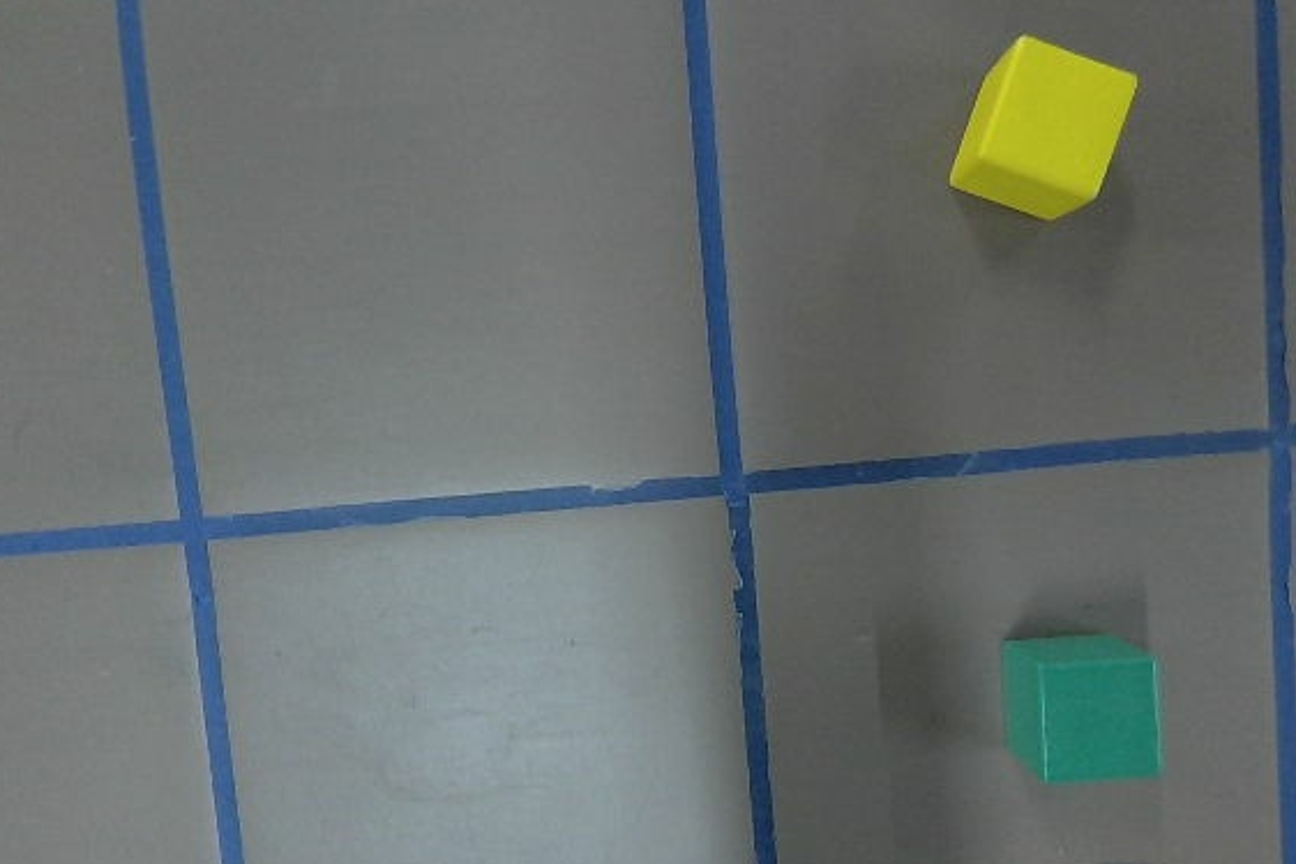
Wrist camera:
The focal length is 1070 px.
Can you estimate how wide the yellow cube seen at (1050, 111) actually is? roughly 5.7 cm
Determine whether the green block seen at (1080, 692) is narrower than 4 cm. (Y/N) N
